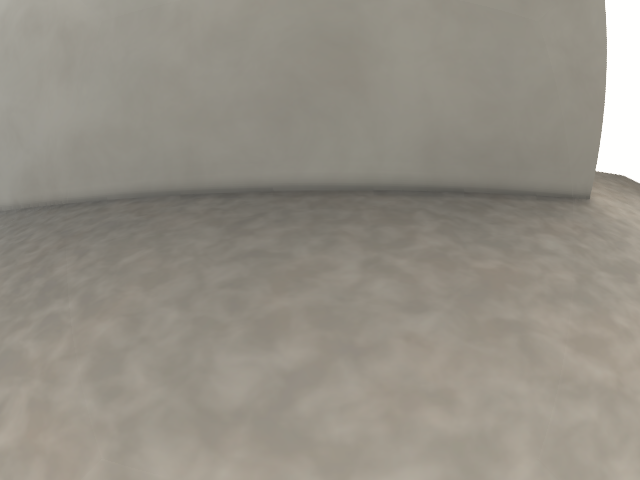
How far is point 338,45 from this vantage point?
557 millimetres

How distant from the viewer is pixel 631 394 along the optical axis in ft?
0.568

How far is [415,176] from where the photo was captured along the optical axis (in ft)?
2.191

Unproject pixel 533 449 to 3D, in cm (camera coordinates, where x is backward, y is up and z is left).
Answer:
(-16.4, -15.2, -15.5)

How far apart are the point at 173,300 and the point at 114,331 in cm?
8.1

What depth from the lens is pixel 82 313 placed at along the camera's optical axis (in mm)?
319

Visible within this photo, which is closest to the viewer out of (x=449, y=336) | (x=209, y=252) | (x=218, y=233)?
(x=449, y=336)

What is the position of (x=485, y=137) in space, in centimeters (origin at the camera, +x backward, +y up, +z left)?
(-61.4, 22.2, -35.9)

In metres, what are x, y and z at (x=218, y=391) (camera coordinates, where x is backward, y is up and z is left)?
(-0.237, -0.124, 0.083)

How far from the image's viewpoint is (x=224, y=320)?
0.320m

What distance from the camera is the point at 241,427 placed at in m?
0.207

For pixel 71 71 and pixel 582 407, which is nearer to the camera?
pixel 582 407

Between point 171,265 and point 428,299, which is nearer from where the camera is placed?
point 428,299

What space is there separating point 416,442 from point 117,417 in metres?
0.234

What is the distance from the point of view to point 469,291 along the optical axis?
34.7 cm

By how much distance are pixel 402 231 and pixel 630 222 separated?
0.602 meters

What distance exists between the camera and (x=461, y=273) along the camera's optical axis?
382 millimetres

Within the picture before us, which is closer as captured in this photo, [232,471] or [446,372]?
[232,471]

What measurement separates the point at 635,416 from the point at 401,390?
227 millimetres

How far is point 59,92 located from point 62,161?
0.198 m

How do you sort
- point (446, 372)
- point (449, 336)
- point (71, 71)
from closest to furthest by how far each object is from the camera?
point (446, 372) → point (449, 336) → point (71, 71)

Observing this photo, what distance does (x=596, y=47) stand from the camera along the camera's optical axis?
471mm

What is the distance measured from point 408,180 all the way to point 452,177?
10.1 centimetres
